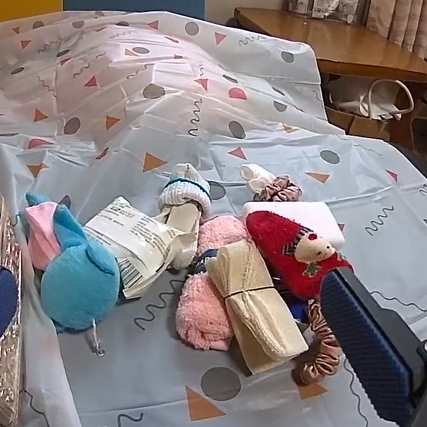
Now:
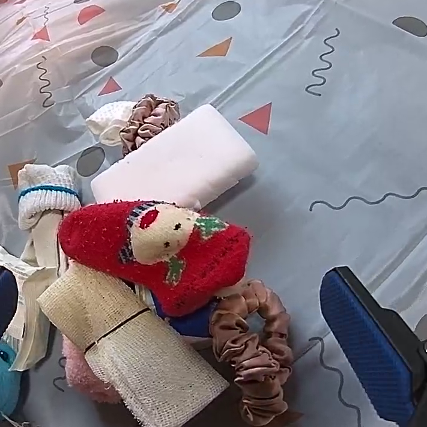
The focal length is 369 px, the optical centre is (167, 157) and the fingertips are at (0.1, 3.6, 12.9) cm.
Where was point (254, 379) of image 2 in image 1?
[333, 342]
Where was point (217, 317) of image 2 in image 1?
[314, 307]
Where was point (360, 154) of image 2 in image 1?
[385, 273]
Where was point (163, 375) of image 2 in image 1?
[288, 322]
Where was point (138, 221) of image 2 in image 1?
[307, 234]
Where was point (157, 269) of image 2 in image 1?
[300, 265]
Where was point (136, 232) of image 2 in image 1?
[304, 239]
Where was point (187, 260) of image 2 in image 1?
[322, 267]
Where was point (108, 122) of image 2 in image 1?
[258, 176]
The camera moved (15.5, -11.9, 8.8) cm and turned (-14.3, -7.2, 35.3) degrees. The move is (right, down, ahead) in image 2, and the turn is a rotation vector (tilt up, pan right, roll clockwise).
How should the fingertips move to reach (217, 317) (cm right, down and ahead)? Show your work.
Same point in image 1: (314, 307)
Lens distortion: large, but it mostly cancels out here
Corrected for the turn = (314, 307) rotated by (14.3, 7.2, -35.3) degrees = (397, 92)
Parallax in y = 92 − 317 = -225 px
Pixels from centre = 92 − 157 = -65 px
Depth = (focal length × move down − pixels from centre × move ahead) / parallax = (369 × (-11.9) − (-65) × 8.8) / (-225) = (-4391.1 − (-572)) / (-225) = -3819.1 / (-225) = 17.0 cm
Right of the camera ≈ 2.5 cm
Down from the camera ≈ 7.9 cm
From the fingertips = (right, down, depth) − fingertips = (2.5, 7.9, 17.0) − (0.1, 3.6, 12.9) = (2.4, 4.3, 4.1) cm
Between the fingers? no
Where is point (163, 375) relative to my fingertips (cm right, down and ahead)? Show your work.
Same point in image 1: (288, 322)
Lens distortion: large, but it mostly cancels out here
Corrected for the turn = (288, 322) rotated by (14.3, 7.2, -35.3) degrees = (380, 120)
Parallax in y = 120 − 375 = -255 px
Pixels from centre = 120 − 157 = -37 px
Depth = (focal length × move down − pixels from centre × move ahead) / parallax = (369 × (-11.9) − (-37) × 8.8) / (-255) = (-4391.1 − (-325.6)) / (-255) = -4065.5 / (-255) = 15.9 cm
Right of the camera ≈ -0.2 cm
Down from the camera ≈ 10.7 cm
From the fingertips = (right, down, depth) − fingertips = (-0.2, 10.7, 15.9) − (0.1, 3.6, 12.9) = (-0.3, 7.1, 3.0) cm
Between the fingers? no
